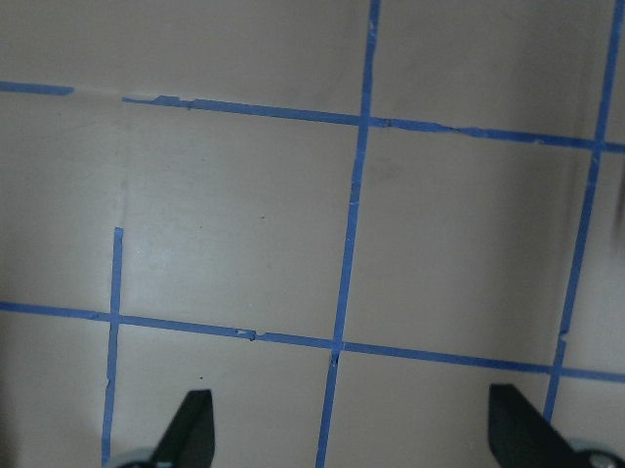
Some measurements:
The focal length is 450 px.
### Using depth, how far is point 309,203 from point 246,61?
156 millimetres.

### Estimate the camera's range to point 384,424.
504 millimetres.

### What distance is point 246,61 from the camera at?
459 millimetres.

